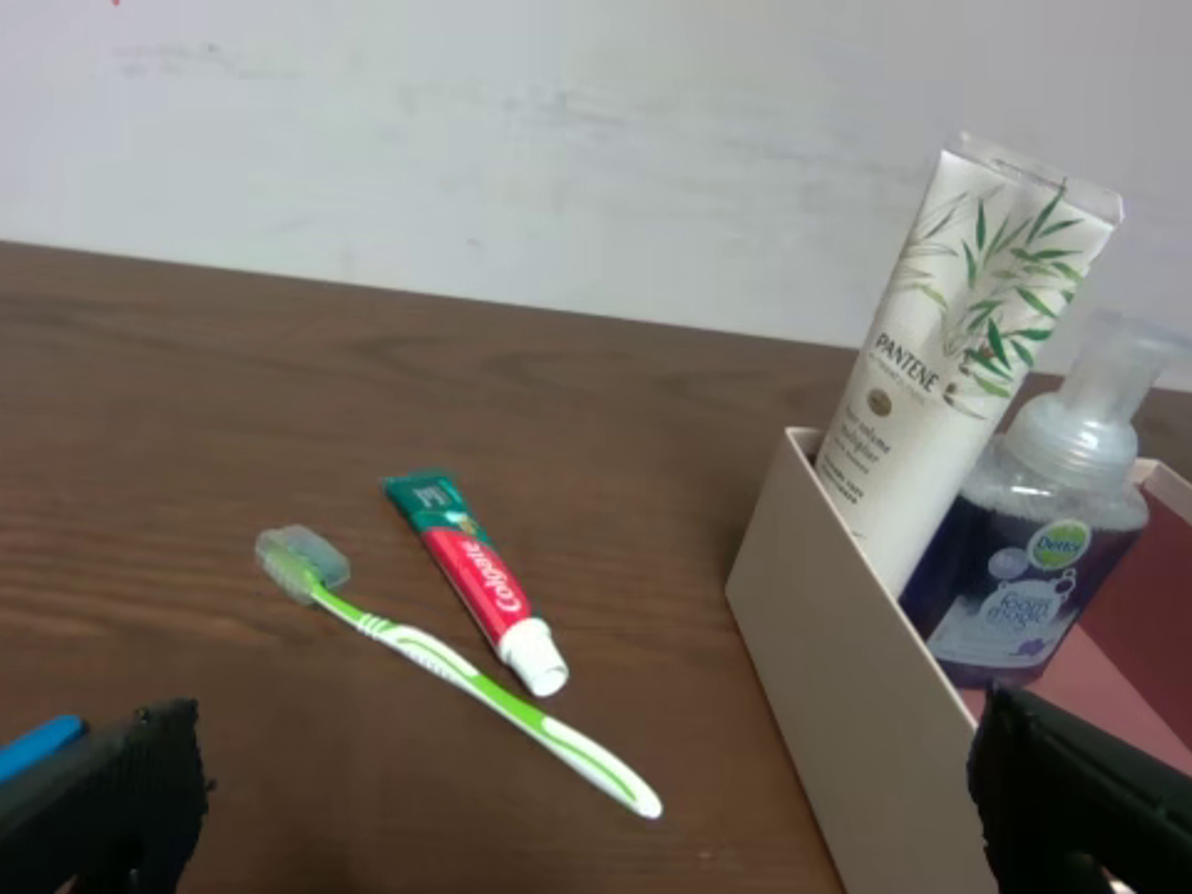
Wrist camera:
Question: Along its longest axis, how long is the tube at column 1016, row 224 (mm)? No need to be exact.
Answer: 126 mm

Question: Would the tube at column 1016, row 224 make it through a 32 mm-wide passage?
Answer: no

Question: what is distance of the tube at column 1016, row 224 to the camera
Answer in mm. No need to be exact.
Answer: 238 mm

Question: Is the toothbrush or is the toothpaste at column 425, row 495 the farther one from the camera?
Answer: the toothpaste

